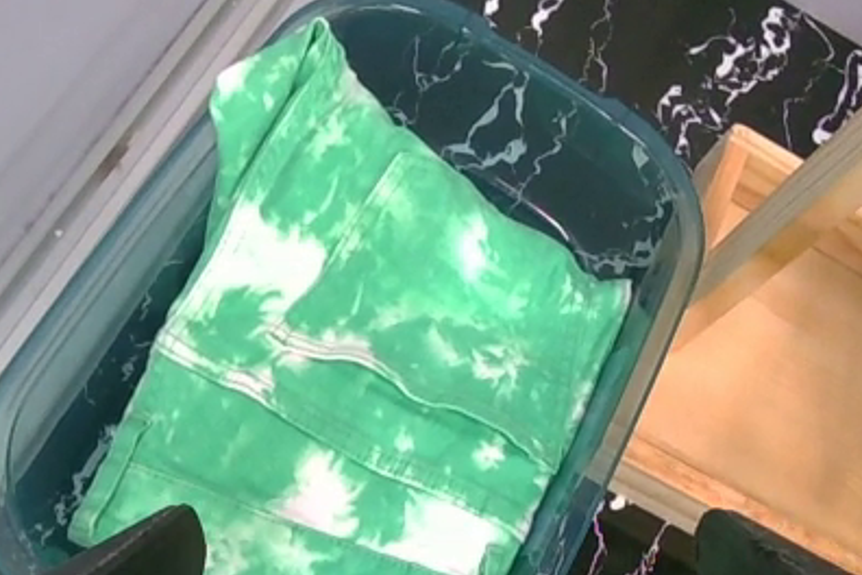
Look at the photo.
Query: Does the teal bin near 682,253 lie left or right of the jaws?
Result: right
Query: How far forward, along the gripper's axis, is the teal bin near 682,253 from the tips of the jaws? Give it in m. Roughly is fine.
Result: 0.27
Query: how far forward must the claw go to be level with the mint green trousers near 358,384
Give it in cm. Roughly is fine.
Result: 20
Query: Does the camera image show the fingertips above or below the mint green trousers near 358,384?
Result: below
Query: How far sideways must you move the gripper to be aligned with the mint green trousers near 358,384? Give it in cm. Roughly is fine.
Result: 5 left
